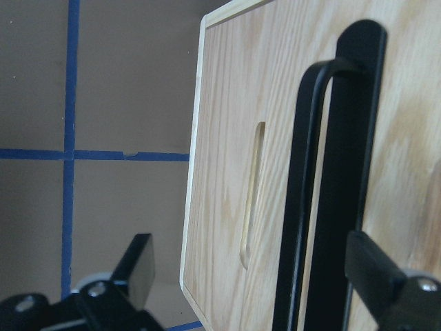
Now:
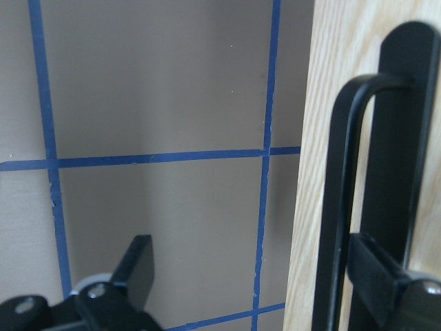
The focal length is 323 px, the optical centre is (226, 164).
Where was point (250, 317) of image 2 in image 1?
out of view
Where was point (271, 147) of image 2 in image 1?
[76, 150]
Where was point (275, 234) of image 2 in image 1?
[87, 256]
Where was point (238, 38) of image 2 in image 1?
[21, 14]
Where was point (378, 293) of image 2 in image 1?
on the gripper
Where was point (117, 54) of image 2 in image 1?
out of view
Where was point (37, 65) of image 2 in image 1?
out of view
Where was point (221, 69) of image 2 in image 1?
out of view
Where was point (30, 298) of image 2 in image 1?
on the gripper
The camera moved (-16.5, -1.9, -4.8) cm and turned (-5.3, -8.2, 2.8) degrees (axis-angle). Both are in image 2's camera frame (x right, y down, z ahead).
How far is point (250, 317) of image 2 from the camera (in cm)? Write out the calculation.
Match in image 1: out of view, so can't triangulate
Depth ≈ 46.4 cm
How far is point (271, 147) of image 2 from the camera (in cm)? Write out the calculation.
Match in image 1: (76, 150)
Lens distortion: small
Corrected for the turn = (76, 150) rotated by (5.3, 8.2, -2.8) degrees = (127, 127)
Shift in x = 127 − 271 = -144 px
Pixels from centre = 127 − 226 = -99 px
Depth = (focal length × move right − pixels from centre × move ahead) / shift = (323 × (-16.5) − (-99) × (-4.8)) / (-144) = (-5329.5 − 475.2) / (-144) = -5804.7 / (-144) = 40.3 cm
